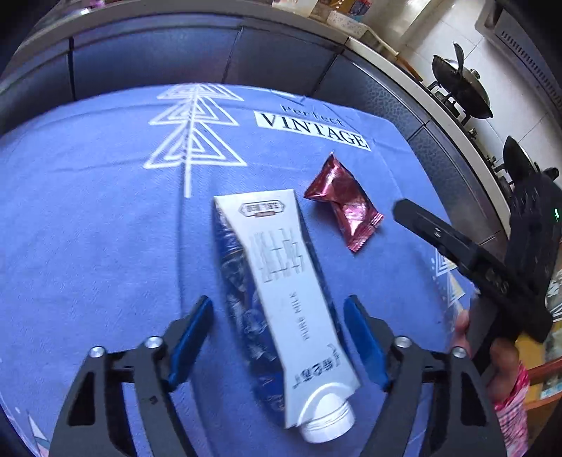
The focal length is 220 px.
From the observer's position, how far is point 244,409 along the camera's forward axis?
4.04 inches

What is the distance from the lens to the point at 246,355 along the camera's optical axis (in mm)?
113

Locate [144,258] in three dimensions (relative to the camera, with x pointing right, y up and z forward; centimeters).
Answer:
(-8.6, -1.1, 11.9)

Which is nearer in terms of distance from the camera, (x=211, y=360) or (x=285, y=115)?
(x=211, y=360)

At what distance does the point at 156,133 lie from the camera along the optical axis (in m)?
0.160

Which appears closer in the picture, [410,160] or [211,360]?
[211,360]

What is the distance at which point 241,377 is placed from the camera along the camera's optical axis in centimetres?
11.1

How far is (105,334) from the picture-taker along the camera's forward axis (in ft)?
0.296

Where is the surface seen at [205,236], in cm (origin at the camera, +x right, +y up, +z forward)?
(-4.9, 0.3, 14.0)

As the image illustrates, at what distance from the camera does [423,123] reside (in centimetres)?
43.9

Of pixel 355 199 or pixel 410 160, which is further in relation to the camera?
pixel 410 160

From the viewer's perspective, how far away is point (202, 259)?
0.437 feet

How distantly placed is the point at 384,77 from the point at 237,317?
721 millimetres

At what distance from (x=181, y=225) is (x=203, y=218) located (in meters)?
0.016

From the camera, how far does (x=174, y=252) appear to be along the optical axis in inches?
5.03

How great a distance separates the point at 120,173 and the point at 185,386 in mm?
162

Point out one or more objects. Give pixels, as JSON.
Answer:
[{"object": "blue tablecloth", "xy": [88, 229]}, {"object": "milk carton", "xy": [281, 302]}]

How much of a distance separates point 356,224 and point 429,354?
0.132m
